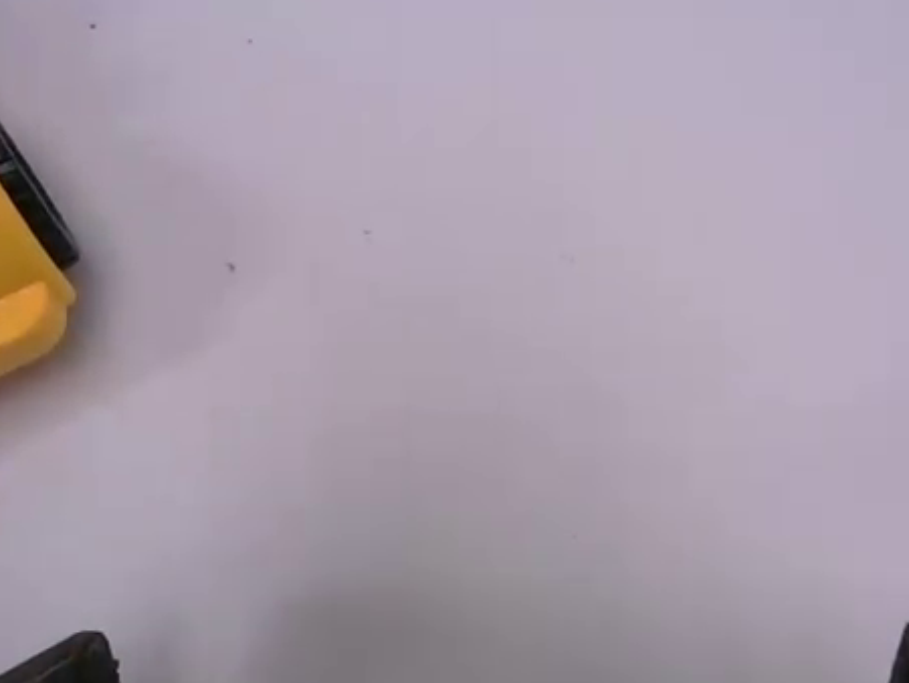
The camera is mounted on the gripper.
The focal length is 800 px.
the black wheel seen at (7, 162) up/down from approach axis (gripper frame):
Up: 5.4 centimetres.
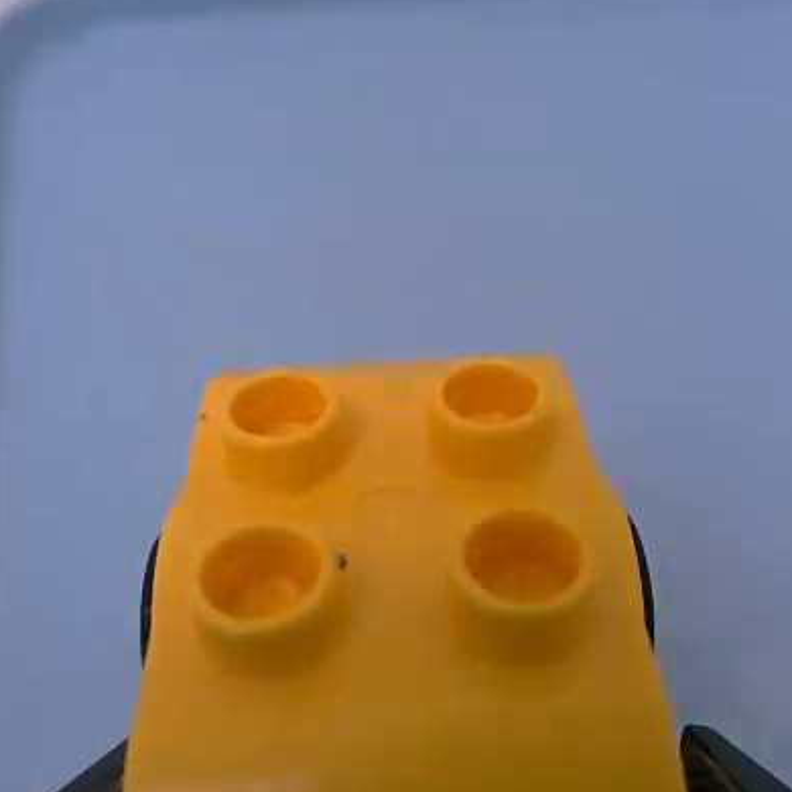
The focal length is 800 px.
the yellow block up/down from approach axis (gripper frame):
Up: 2.9 centimetres.
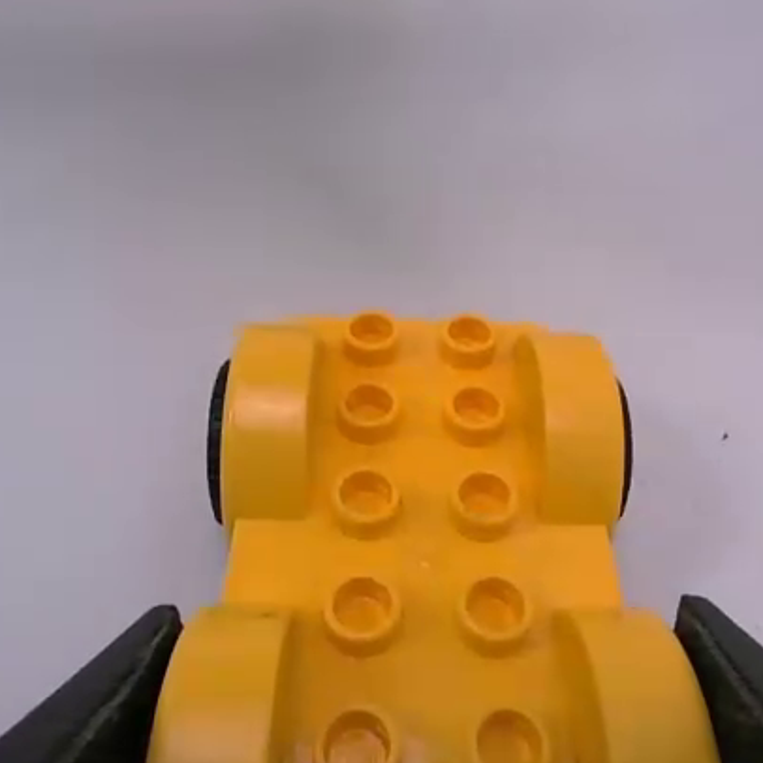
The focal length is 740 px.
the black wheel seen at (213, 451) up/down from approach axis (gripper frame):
Up: 1.5 centimetres.
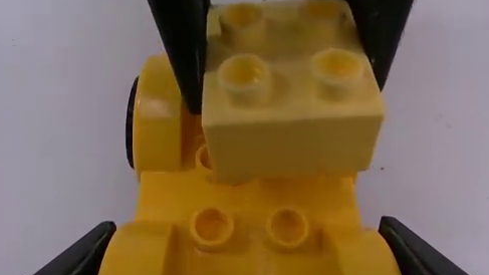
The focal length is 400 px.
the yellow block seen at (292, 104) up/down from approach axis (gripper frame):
Up: 3.9 centimetres.
